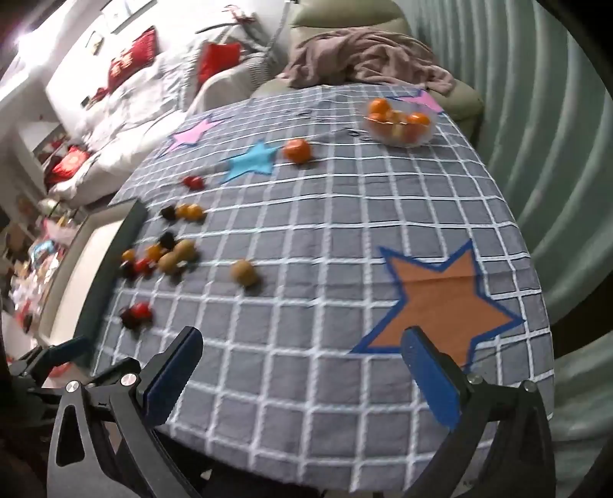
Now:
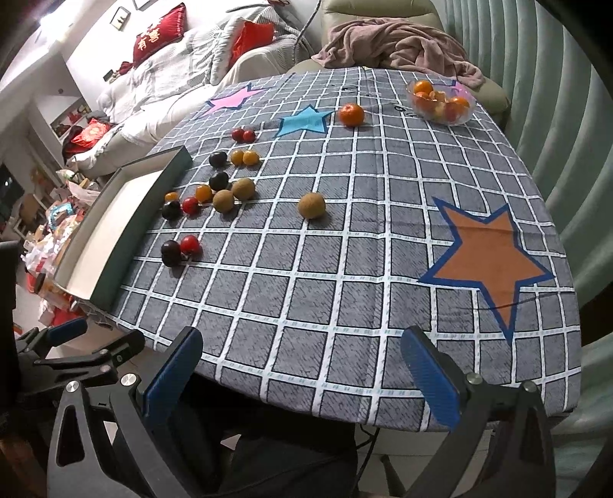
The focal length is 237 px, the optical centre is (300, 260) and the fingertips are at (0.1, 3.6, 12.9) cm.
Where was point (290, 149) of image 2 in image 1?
[236, 197]
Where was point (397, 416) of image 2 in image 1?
[325, 479]
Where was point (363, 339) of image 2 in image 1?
[290, 412]
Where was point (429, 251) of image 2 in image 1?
[367, 315]
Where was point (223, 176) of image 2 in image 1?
[171, 234]
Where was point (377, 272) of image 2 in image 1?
[307, 344]
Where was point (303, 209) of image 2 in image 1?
[235, 277]
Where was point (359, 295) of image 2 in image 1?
[287, 368]
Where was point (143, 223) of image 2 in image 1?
[106, 281]
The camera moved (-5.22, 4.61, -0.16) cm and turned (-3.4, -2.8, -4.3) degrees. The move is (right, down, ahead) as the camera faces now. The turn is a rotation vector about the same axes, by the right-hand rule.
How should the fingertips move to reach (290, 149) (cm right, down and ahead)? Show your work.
In image 1: (236, 197)
Lens distortion: too large to triangulate
Depth ≈ 30.0 cm
Right of the camera ≈ -1.4 cm
Down from the camera ≈ -15.4 cm
From the fingertips = (right, down, depth) - fingertips = (-1.4, -15.4, 30.0) - (0.1, 3.6, 12.9) = (-1.5, -19.0, 17.1) cm
Is that point where the fingertips would close? no
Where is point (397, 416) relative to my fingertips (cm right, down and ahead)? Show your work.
In image 1: (325, 479)
Lens distortion: too large to triangulate
Depth ≈ 12.2 cm
Right of the camera ≈ 6.4 cm
Down from the camera ≈ 10.3 cm
From the fingertips = (right, down, depth) - fingertips = (6.4, 10.3, 12.2) - (0.1, 3.6, 12.9) = (6.3, 6.7, -0.7) cm
Is that point where the fingertips would close? no
